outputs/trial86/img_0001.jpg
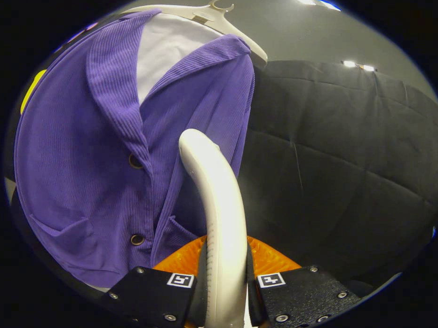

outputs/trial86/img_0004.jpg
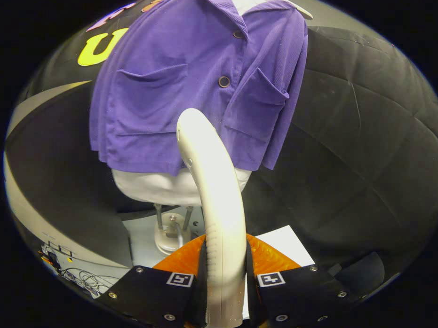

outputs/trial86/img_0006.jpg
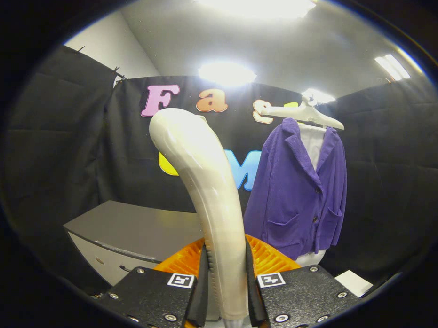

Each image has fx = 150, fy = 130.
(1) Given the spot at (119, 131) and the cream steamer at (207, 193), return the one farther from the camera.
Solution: The spot at (119, 131), it's more distant.
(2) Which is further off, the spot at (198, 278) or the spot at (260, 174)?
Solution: It would be the spot at (260, 174).
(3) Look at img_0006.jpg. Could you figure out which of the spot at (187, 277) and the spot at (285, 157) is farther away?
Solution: Farther: the spot at (285, 157)
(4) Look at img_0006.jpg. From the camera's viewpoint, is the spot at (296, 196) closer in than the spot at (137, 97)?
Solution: Yes
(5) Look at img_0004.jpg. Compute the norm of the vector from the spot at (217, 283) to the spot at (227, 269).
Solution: roughly 0.016 metres
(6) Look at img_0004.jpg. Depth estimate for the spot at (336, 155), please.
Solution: About 0.431 metres.
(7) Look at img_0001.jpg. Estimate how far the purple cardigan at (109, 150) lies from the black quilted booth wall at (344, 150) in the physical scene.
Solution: I get 0.649 metres.
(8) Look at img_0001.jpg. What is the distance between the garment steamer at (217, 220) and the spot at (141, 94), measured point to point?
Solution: They're about 0.173 metres apart.
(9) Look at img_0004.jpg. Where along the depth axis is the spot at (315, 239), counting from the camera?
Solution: It's roughly 0.479 metres from the lens.
